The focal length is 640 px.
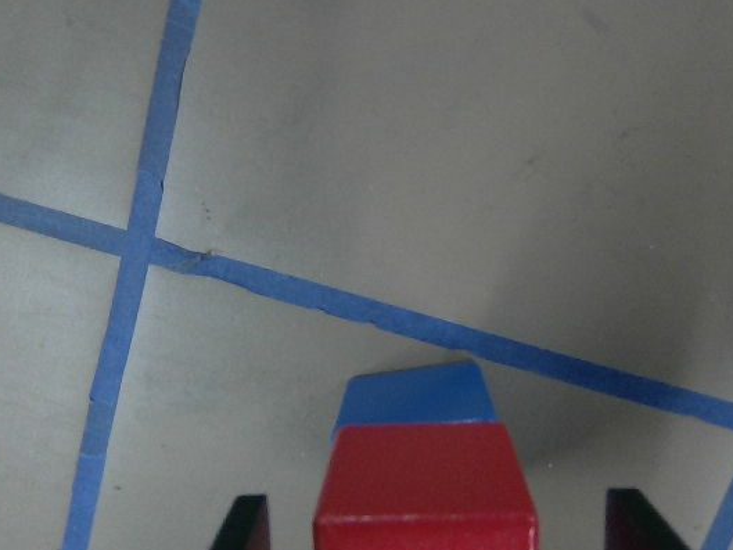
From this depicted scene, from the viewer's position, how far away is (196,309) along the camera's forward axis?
23.4cm

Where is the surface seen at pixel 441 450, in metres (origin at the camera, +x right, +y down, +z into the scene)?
(0.019, 0.045, 0.165)

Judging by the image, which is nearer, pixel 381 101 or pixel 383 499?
pixel 383 499

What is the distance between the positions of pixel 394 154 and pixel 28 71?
0.13 metres

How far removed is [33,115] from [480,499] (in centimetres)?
19.3

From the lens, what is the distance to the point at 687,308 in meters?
0.22

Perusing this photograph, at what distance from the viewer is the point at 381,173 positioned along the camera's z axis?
8.68 inches

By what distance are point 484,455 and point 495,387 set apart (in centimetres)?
7.3

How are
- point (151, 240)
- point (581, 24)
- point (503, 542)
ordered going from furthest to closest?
1. point (151, 240)
2. point (581, 24)
3. point (503, 542)

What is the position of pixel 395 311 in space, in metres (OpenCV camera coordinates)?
(0.010, 0.013, 0.229)

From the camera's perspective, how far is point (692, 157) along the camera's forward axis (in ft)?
0.70

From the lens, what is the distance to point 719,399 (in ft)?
0.75

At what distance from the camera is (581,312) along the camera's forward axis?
0.23m

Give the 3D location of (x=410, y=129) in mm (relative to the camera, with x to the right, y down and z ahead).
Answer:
(15, -49, 217)

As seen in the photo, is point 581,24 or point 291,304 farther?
point 291,304

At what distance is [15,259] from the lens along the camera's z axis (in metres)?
0.23

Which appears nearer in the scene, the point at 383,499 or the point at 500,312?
the point at 383,499

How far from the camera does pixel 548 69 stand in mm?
210

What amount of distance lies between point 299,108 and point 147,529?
0.563 feet

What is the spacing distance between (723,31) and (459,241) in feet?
0.35

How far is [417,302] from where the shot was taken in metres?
0.23

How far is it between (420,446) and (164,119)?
13.9 centimetres

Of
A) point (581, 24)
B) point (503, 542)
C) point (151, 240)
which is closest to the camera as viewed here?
point (503, 542)
